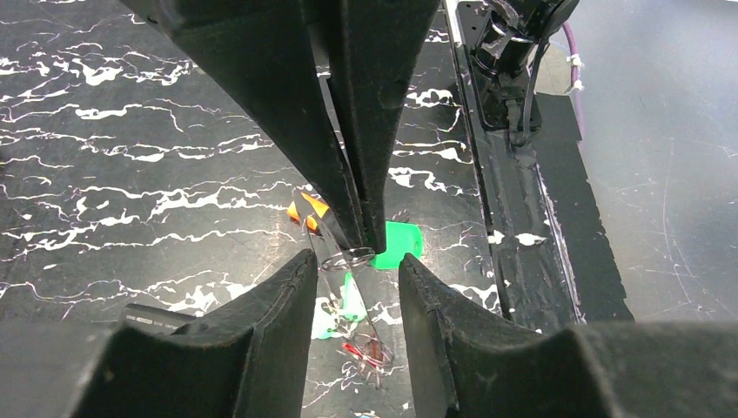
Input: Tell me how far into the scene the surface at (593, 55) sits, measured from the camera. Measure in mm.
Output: 482
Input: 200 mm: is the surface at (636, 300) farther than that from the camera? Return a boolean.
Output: True
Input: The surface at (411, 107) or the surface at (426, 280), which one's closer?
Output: surface at (426, 280)
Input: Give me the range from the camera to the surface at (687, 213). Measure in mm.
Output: 401
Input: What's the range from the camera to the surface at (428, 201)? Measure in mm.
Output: 386
